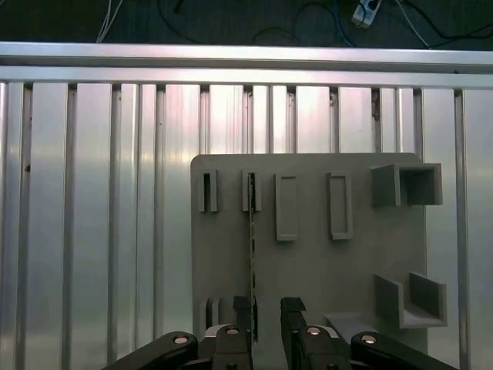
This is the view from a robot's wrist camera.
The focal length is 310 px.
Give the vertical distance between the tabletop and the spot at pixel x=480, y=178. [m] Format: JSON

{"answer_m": 0.000}

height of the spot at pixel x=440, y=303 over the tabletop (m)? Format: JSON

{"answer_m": 0.043}

